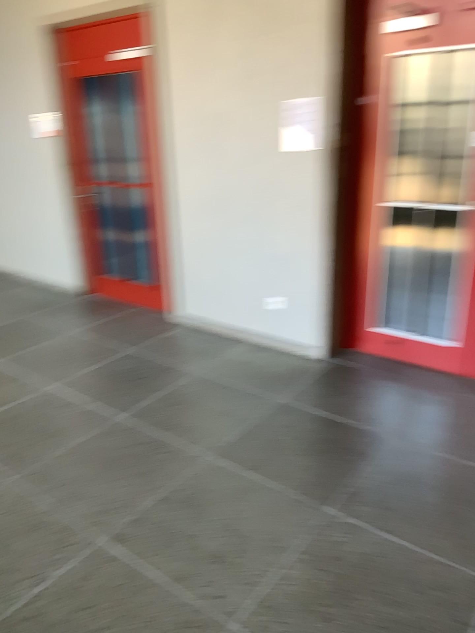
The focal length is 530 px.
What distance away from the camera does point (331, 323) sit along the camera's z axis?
378 cm

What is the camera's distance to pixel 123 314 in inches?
183

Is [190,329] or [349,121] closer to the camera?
[349,121]

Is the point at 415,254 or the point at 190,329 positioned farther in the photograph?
the point at 190,329

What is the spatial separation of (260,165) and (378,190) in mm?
867

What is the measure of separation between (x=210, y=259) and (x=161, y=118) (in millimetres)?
1087

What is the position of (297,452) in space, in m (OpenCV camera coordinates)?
(0.31, 0.73, 2.67)

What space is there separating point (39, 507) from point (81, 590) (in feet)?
1.81

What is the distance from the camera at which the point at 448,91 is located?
3092 mm

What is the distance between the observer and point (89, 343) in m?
4.08

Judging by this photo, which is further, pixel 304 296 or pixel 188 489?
pixel 304 296

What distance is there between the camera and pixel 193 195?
12.7 feet

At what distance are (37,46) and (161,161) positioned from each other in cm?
155

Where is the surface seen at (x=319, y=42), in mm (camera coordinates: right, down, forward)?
(511, -1654, 3252)

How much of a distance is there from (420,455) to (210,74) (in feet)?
9.00

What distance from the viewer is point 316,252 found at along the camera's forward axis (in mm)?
3670

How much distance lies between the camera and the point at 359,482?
2.44 meters

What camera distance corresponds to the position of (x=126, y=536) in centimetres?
215

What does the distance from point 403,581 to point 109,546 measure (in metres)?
1.13

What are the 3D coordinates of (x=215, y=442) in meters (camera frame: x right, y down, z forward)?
(-0.11, 0.70, 2.78)

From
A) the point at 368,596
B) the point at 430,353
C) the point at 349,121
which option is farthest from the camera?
the point at 430,353

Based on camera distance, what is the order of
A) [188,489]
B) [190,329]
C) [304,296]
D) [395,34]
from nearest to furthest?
[188,489] → [395,34] → [304,296] → [190,329]

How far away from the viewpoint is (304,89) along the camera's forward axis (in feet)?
11.1
